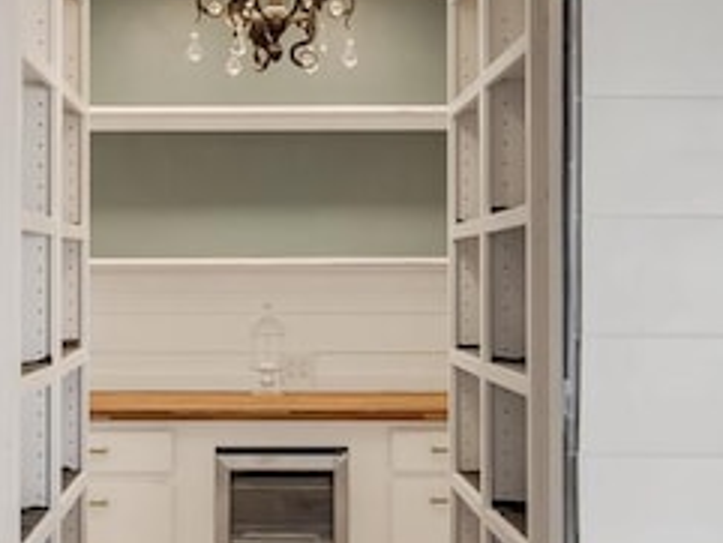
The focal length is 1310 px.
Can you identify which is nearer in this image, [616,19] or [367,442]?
[616,19]

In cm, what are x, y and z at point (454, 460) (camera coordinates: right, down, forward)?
(26, 53, 369)

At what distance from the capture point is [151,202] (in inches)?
201

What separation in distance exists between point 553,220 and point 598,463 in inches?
14.7

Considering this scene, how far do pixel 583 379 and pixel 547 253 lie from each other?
0.27 meters

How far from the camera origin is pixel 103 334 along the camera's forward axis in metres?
5.09

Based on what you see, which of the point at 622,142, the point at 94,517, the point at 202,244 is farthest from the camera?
the point at 202,244

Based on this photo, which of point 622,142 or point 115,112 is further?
point 115,112

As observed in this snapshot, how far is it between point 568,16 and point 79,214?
6.36 feet

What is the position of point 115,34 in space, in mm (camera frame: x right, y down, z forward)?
(-952, -915, 5038)

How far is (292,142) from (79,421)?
6.37ft

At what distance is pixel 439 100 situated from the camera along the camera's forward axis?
16.9 ft

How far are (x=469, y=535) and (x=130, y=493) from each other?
1.33m

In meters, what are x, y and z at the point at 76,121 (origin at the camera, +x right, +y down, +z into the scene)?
(-0.78, -0.41, 3.57)

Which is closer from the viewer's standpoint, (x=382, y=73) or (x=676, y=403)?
(x=676, y=403)

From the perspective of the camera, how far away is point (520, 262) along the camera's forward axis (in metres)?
3.10

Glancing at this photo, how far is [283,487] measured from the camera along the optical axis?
14.4 ft

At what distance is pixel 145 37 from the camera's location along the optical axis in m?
5.05

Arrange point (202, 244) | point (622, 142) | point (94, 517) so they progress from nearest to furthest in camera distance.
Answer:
point (622, 142) < point (94, 517) < point (202, 244)

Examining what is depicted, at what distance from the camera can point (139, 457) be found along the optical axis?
438cm

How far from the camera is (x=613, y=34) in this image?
2.00m

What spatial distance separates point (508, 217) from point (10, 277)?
103cm

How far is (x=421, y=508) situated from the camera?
4.42m
